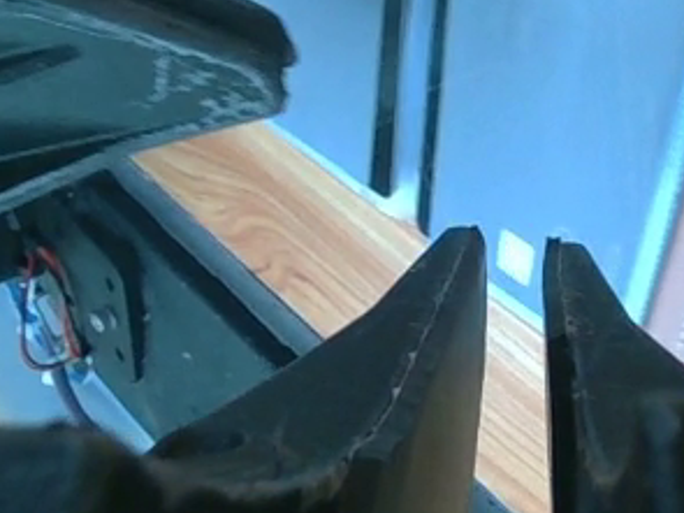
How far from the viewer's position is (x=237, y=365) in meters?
0.372

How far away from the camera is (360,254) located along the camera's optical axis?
273mm

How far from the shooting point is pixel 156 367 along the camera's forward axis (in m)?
0.429

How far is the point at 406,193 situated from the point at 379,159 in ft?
0.033

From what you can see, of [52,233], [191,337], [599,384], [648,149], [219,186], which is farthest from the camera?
[52,233]

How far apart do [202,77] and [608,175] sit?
0.246ft

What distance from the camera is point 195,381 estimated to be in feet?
1.335

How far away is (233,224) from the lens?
32.6 cm

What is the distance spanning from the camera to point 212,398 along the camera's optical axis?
404 millimetres

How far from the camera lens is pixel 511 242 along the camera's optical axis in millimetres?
207

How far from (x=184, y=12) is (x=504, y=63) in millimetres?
58

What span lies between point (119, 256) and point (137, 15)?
0.770 ft

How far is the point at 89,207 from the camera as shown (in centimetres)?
41.4

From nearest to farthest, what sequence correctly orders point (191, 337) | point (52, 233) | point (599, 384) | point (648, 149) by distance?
point (599, 384) → point (648, 149) → point (191, 337) → point (52, 233)

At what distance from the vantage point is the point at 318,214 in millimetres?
281

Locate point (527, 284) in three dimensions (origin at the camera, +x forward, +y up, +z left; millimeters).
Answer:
(208, -6, -39)

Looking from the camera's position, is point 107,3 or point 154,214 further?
point 154,214

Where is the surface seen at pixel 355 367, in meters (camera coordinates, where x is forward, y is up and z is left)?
(0.097, -0.010, -0.002)

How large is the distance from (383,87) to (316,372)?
12.5 cm

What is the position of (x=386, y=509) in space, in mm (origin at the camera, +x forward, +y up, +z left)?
(73, -18, -3)

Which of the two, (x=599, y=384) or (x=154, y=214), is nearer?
(x=599, y=384)

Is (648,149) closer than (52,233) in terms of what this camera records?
Yes
